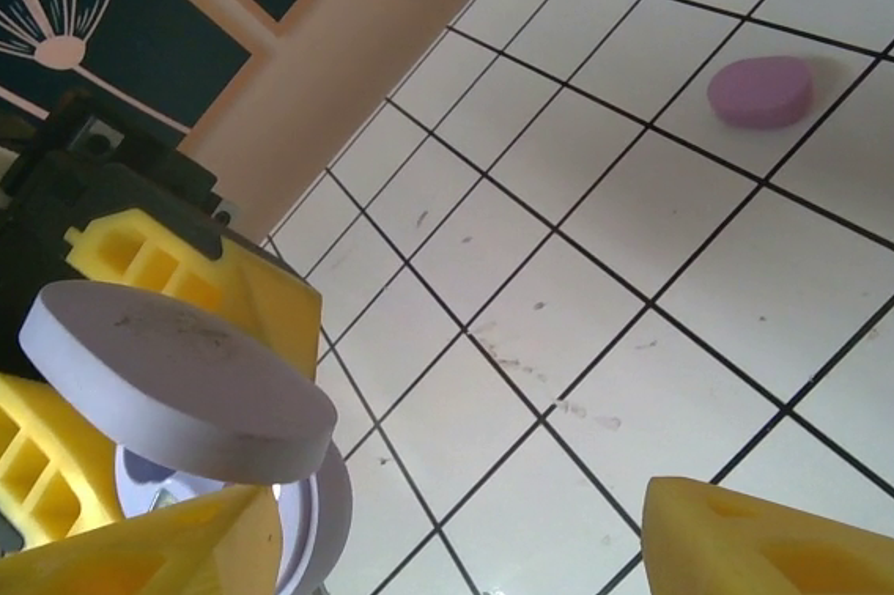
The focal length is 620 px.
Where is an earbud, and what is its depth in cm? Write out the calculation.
Pixel: (761, 92)
Edges: (761, 57), (761, 129)
Apparent size = 129 - 57 = 72 px
True size ~ 4.5 cm
Distance = focal length * true size / apparent size = 620 * 4.5 / 72 = 38.8 cm
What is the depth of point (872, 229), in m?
0.329
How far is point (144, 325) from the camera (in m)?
0.103
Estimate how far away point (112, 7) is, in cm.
57.9
